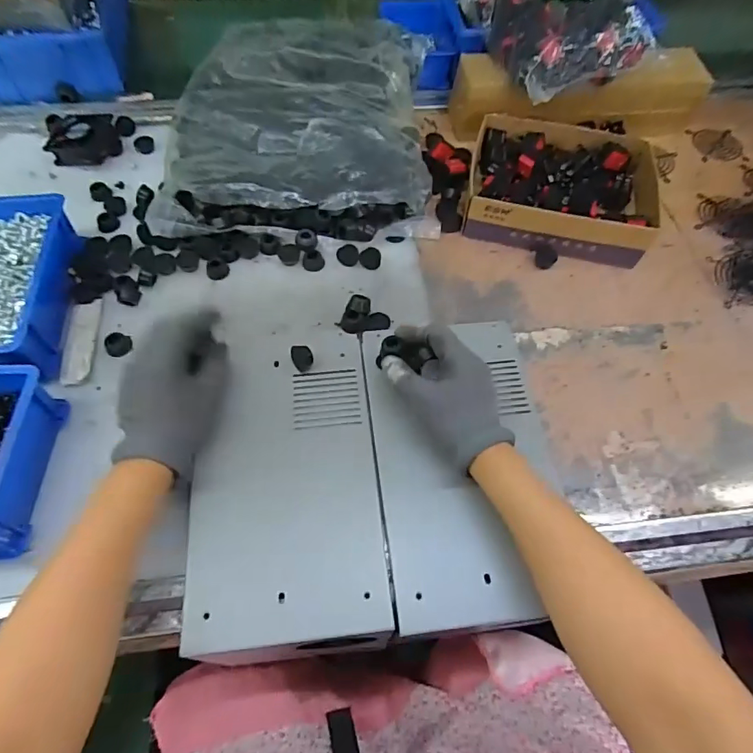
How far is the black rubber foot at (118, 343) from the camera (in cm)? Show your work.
Endpoints: (104, 344), (132, 344)
Actual span ≈ 2.9 cm
Apparent span = 132 − 104 = 28 px
Focal length ≈ 500 px
Depth = focal length × actual span ÷ apparent span = 500 × 2.9 ÷ 28 = 51.8 cm
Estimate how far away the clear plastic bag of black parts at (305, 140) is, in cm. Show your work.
Endpoints: (155, 195), (431, 195)
Actual span ≈ 34.1 cm
Apparent span = 431 − 155 = 276 px
Depth = focal length × actual span ÷ apparent span = 500 × 34.1 ÷ 276 = 61.8 cm
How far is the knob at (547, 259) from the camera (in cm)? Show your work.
Endpoints: (545, 244), (545, 270)
Actual span ≈ 2.9 cm
Apparent span = 270 − 244 = 26 px
Depth = focal length × actual span ÷ apparent span = 500 × 2.9 ÷ 26 = 55.8 cm
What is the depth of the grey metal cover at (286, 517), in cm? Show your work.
Endpoints: (286, 334), (286, 658)
Actual span ≈ 28.1 cm
Apparent span = 658 − 334 = 324 px
Depth = focal length × actual span ÷ apparent span = 500 × 28.1 ÷ 324 = 43.4 cm
